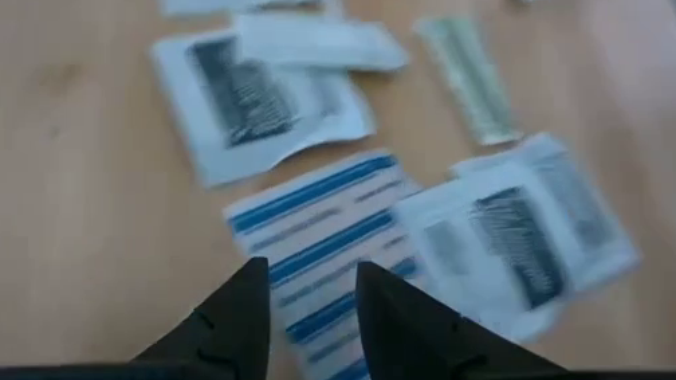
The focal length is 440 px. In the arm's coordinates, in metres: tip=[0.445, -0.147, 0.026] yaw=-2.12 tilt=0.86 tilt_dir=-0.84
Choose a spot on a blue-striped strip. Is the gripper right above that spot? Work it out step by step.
Blue-striped strip: at (318, 231)
Where the gripper would land: (302, 290)
Offset right in the image ≈ 0.005 m
Offset up in the image ≈ 0.017 m
Image right, in the arm's axes = (cos(yaw), sin(yaw)) = (cos(-2.12), sin(-2.12)) = (-0.522, -0.853)
Image up, in the arm's axes = (-sin(yaw), cos(yaw)) = (0.853, -0.522)
Move = offset right · image right + offset up · image up = 0.005 · (-0.522, -0.853) + 0.017 · (0.853, -0.522) = (0.012, -0.013) m
Goal = tip + move = (0.445, -0.147) + (0.012, -0.013) = (0.457, -0.160) m
Distance to move = √(0.012² + (-0.013)²) = 0.018 m
Lined up (within 0.02 m)? 0.018 < 0.02, so yes
